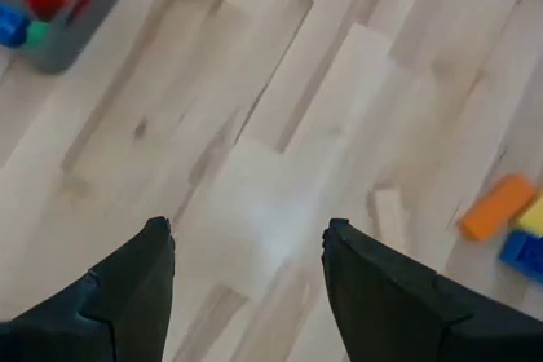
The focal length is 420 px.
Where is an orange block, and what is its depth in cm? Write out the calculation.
Location: (508, 198)
Endpoints: (466, 235), (528, 180)
Apparent size = √((528 - 466)² + (235 - 180)²) = 83 px
Real size ≈ 7.7 cm
Depth = focal length · real size / apparent size = 420 · 7.7 / 83 = 39.0 cm
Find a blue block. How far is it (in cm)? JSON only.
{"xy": [5, 23], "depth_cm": 38.1}
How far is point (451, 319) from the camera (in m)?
0.059
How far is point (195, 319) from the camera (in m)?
0.367
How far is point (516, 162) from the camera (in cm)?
39.5
